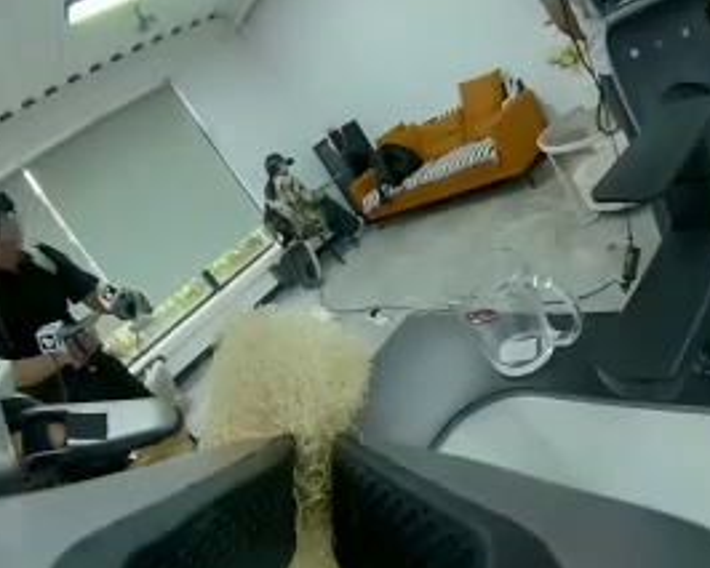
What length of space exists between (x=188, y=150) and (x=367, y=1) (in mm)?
2256

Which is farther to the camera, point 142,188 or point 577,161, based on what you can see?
point 142,188

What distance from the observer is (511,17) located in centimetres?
235.5

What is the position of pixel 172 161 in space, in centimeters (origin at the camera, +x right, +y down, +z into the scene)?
(-182.9, -121.9, 367.8)

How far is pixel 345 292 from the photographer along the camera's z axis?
3039 mm

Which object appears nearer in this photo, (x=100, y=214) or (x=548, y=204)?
(x=548, y=204)

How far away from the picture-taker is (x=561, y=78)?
2.448m

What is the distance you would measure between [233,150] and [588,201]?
3.369 m

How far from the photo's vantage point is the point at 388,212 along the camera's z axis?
349.7cm

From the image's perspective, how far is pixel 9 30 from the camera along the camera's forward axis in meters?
1.772

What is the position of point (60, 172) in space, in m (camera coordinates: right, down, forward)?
(-2.723, -1.001, 3.086)

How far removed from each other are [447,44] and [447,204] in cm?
127.0

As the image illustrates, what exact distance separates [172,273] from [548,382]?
3.927 metres

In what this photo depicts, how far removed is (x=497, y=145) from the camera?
2446 mm

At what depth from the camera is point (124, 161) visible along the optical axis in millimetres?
3418

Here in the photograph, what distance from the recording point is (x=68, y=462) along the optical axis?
0.706 ft

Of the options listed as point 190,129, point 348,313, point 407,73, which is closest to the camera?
point 348,313

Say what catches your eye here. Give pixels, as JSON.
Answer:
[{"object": "scrubber", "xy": [281, 388]}]
